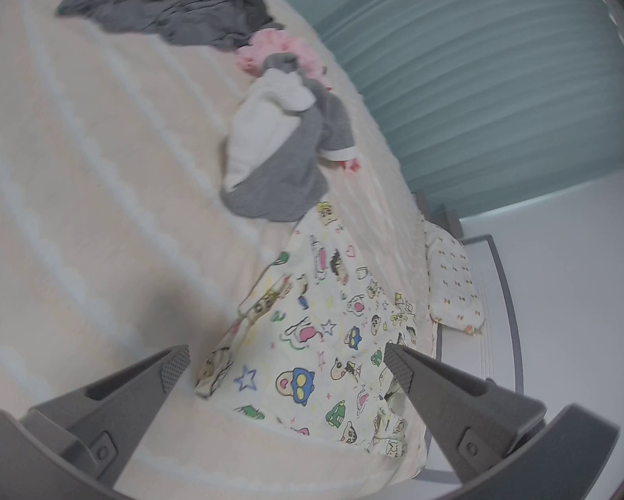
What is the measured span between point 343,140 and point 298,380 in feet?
1.238

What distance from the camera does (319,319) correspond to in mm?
266

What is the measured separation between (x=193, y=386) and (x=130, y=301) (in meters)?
0.089

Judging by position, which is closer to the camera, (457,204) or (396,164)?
(396,164)

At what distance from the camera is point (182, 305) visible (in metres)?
0.152

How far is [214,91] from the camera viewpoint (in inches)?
8.78

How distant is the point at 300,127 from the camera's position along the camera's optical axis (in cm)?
23.5

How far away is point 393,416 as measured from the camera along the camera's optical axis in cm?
37.8

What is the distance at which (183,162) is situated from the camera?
0.177 meters

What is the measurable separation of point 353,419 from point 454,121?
1.624m

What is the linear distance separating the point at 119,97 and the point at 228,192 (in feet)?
0.528

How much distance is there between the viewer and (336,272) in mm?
324

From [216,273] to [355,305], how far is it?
0.261 meters

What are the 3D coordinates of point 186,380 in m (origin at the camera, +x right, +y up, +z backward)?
(-0.103, -0.112, -0.136)

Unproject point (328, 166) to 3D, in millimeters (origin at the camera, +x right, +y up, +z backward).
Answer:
(36, 173, -413)

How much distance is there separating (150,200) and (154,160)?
4.4cm

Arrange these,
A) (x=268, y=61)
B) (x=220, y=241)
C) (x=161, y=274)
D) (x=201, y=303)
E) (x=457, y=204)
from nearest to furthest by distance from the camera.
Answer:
1. (x=161, y=274)
2. (x=201, y=303)
3. (x=220, y=241)
4. (x=268, y=61)
5. (x=457, y=204)

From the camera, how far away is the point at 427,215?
4.773ft

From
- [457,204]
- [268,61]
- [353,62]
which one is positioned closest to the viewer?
[268,61]

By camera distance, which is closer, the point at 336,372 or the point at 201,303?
the point at 201,303

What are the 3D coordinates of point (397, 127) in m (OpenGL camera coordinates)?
(0.603, 0.828, -1.248)

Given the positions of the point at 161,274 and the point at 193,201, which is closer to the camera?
the point at 161,274

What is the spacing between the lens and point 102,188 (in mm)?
112
